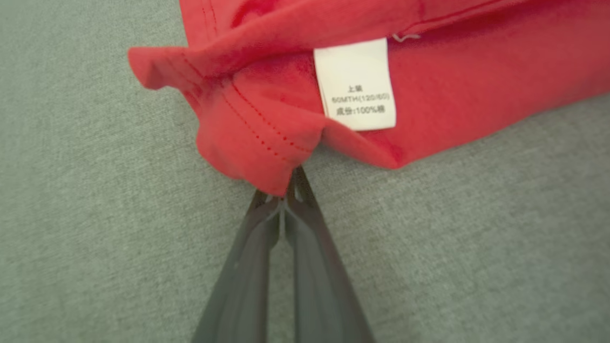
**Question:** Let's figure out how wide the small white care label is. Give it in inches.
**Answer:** 1.0

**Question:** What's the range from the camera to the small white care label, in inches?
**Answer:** 3.7

